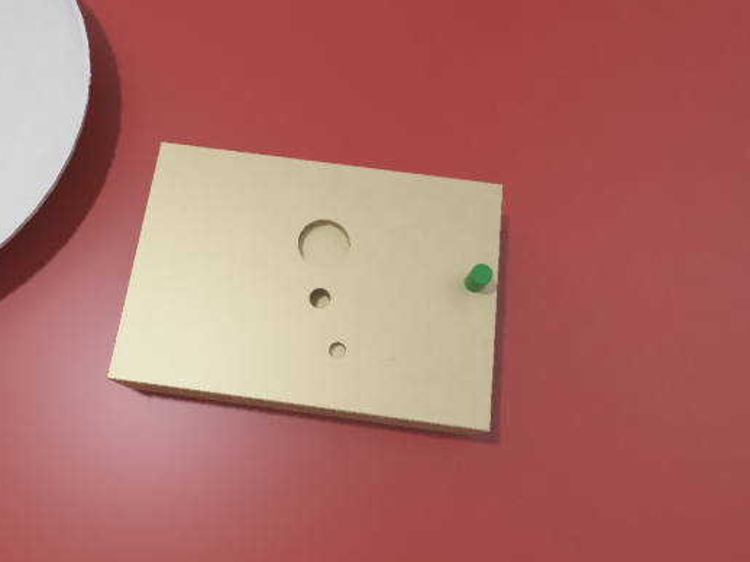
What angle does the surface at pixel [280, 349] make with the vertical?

90 degrees.

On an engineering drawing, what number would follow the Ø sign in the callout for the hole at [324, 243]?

0.9 in.

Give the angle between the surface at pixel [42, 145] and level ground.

24 degrees.

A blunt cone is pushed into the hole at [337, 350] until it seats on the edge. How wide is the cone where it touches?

0.3 in.

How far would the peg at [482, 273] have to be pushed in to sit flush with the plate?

0.5 in.

